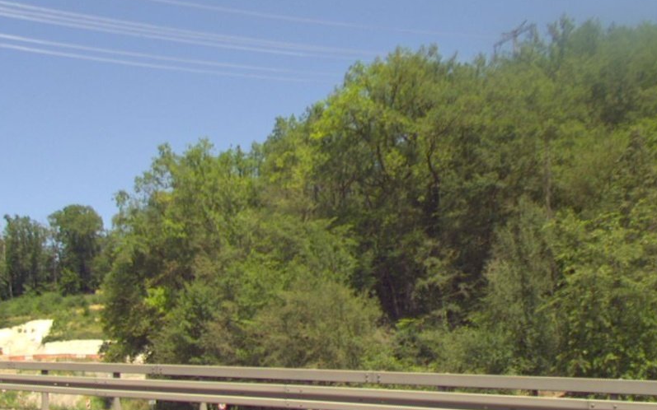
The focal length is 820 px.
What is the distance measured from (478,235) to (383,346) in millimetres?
12205

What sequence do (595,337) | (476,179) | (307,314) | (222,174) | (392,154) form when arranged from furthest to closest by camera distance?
(222,174), (392,154), (476,179), (307,314), (595,337)

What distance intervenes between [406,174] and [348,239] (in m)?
8.72

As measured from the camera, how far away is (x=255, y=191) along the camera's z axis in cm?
6855

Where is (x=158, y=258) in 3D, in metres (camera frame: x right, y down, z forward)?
(-16.41, 4.94, 78.16)

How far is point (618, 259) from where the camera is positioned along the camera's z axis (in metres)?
42.2

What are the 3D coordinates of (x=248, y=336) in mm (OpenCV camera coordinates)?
(-5168, 8177, 52310)

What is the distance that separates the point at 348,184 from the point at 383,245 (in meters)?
8.25

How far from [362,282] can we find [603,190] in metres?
19.1

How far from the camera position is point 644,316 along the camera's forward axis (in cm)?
4123

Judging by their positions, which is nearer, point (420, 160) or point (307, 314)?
point (307, 314)

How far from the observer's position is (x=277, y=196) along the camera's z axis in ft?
229

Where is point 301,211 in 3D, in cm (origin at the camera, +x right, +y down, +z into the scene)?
(-234, 54, 6818)

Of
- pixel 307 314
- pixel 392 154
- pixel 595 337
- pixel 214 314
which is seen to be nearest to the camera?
pixel 595 337

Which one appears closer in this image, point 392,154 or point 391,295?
point 392,154

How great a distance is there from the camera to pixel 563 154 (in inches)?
2184

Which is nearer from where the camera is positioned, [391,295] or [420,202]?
[420,202]

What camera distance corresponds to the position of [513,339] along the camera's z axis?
152 ft

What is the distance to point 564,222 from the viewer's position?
1765 inches

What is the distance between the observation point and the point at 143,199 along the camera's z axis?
77168mm

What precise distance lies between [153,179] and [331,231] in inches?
760

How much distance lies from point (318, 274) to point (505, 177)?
1389 centimetres

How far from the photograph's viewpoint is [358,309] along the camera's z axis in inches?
1850
